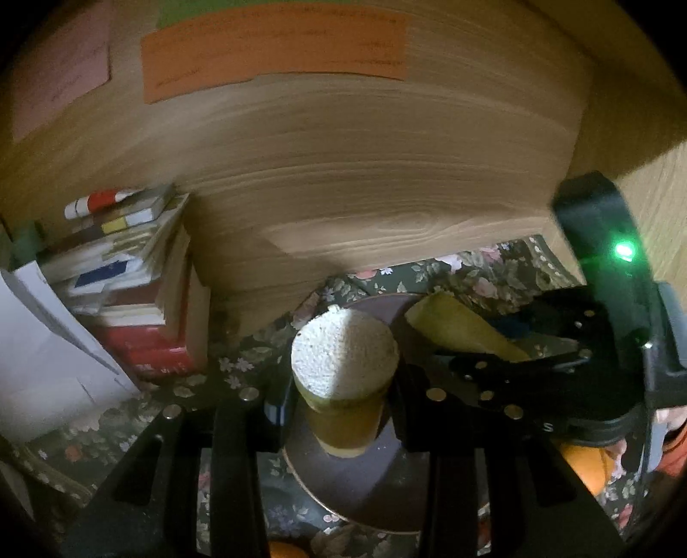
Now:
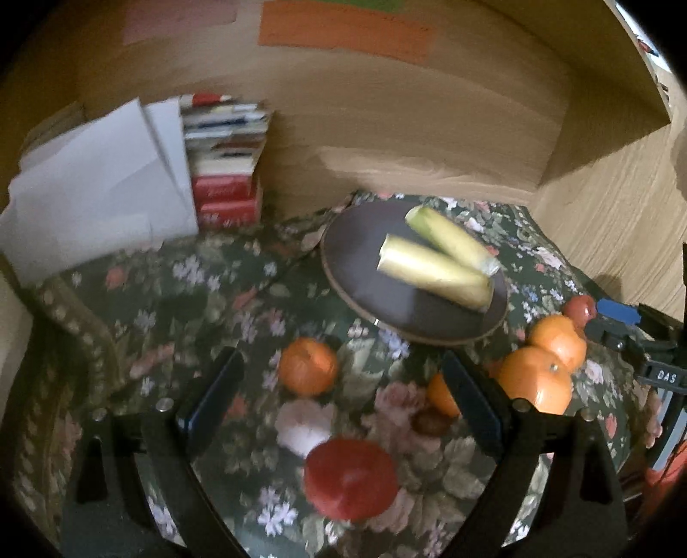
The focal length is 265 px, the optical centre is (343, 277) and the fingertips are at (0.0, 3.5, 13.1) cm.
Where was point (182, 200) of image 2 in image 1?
[102, 363]
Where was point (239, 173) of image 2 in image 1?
[150, 324]
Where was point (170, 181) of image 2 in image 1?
[78, 348]
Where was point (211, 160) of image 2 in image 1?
[113, 312]
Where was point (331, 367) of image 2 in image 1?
out of view
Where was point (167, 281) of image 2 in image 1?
[119, 454]
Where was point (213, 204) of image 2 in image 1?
[139, 355]
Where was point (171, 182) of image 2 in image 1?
[80, 349]
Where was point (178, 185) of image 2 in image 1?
[89, 350]
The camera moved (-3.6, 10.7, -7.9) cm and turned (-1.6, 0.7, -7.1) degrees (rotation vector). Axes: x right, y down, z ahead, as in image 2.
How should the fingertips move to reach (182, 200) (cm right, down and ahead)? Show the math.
Same point in image 1: (102, 363)
Lens distortion: too large to triangulate
Depth by eye ≈ 20.2 cm
Right of the camera ≈ -14.7 cm
Down from the camera ≈ -7.0 cm
From the fingertips = (right, down, depth) - fingertips = (-14.7, -7.0, 20.2) - (0.0, 3.5, 13.1) = (-14.7, -10.5, 7.1) cm
Between the fingers? no
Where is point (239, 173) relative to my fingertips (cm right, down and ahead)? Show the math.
Same point in image 1: (150, 324)
Lens distortion: too large to triangulate
Depth by eye ≈ 21.8 cm
Right of the camera ≈ -9.6 cm
Down from the camera ≈ -9.7 cm
From the fingertips = (right, down, depth) - fingertips = (-9.6, -9.7, 21.8) - (0.0, 3.5, 13.1) = (-9.6, -13.2, 8.7) cm
Between the fingers? no
